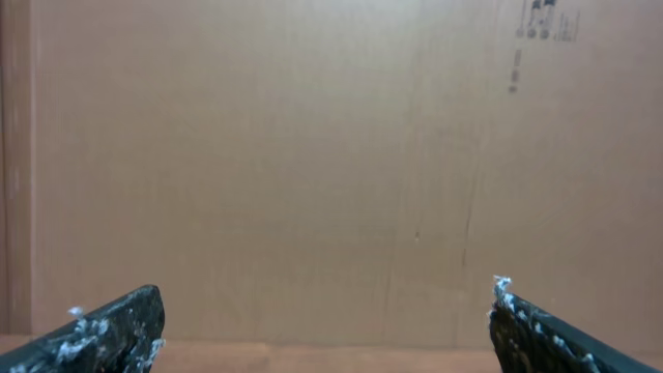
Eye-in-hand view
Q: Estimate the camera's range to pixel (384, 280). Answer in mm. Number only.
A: 659
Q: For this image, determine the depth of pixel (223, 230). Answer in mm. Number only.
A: 630
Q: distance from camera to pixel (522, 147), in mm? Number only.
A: 638
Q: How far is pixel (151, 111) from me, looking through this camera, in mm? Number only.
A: 595
